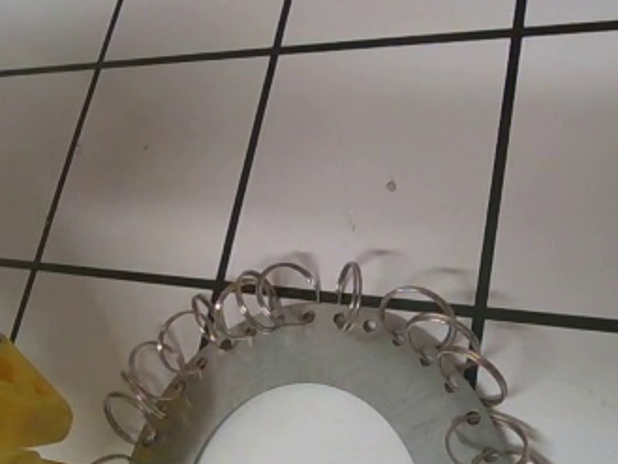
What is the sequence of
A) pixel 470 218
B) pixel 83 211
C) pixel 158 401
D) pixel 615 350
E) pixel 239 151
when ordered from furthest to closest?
pixel 83 211 > pixel 239 151 > pixel 158 401 > pixel 470 218 > pixel 615 350

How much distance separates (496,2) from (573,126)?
5.9 centimetres

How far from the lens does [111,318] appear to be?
0.981 ft

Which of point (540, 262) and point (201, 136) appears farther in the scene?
point (201, 136)

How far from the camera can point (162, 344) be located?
28.2 centimetres

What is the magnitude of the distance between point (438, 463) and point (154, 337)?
0.394 ft

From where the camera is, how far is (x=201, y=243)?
0.954ft

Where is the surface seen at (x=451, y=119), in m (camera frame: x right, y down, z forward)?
(0.050, -0.039, 0.258)

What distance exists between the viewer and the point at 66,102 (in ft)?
1.17

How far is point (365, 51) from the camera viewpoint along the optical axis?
0.28m

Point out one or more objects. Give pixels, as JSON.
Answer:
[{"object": "keyring", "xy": [322, 354]}]

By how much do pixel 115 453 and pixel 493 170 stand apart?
0.557ft

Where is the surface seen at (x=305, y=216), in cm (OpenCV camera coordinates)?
(-0.1, -0.6, 27.3)

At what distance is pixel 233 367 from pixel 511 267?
0.337ft

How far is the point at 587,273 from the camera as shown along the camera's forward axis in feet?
0.72

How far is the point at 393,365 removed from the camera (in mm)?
238

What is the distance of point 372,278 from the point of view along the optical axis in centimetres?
25.2
